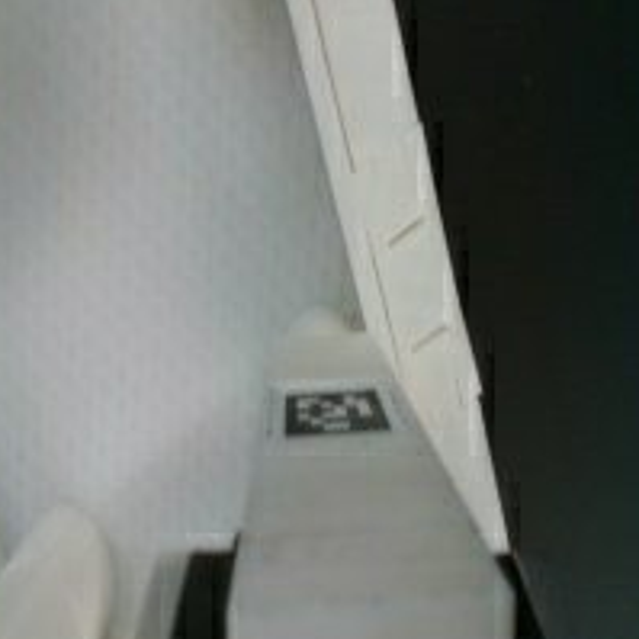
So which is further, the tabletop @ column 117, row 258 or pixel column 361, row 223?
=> the tabletop @ column 117, row 258
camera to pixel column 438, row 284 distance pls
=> 15.4 cm from the camera.
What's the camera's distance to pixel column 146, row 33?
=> 17.0 cm, roughly.
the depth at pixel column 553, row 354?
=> 18.6 cm.
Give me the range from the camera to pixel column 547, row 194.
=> Roughly 18.0 cm.
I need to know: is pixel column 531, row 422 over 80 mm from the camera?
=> yes
